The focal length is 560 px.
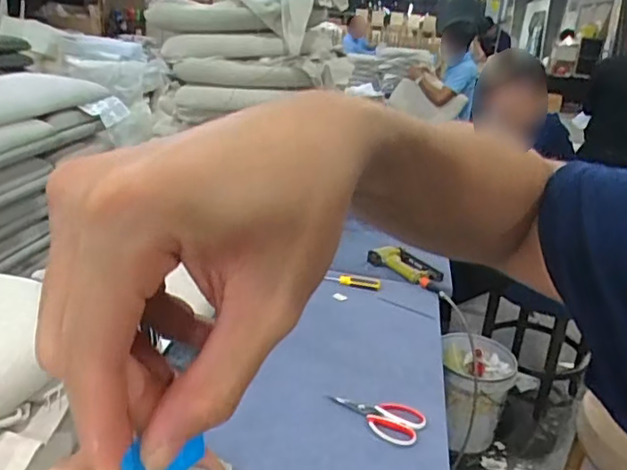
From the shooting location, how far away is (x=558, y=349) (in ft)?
7.767

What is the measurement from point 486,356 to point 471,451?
34.4 cm

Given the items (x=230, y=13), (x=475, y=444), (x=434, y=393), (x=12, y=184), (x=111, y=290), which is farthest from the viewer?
(x=475, y=444)

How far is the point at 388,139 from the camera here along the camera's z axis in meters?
0.223

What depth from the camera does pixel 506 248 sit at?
373mm

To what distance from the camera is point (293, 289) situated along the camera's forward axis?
0.598 ft

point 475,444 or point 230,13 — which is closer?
point 230,13

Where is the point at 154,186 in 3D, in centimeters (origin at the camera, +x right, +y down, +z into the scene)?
(-4.2, -1.3, 14.9)

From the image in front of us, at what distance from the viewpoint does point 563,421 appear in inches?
89.18

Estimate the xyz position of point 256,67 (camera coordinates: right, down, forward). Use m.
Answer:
(-0.158, -0.467, 1.570)

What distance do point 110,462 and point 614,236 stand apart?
291 mm

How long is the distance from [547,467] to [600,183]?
6.546ft

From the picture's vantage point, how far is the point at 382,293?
141.4cm

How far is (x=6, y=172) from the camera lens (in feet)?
5.681

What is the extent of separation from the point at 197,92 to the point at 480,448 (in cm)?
156.8

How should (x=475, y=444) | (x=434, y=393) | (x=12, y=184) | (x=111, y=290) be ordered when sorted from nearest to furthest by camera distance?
(x=111, y=290) → (x=434, y=393) → (x=12, y=184) → (x=475, y=444)

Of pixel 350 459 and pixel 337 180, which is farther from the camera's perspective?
pixel 350 459

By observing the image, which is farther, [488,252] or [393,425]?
[393,425]

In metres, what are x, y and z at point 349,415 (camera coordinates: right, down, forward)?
(0.067, 0.332, 1.041)

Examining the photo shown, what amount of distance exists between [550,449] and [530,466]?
0.466ft

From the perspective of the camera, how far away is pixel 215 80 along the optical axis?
1570mm

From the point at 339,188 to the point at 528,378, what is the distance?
8.292 ft

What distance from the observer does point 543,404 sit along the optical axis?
2329mm
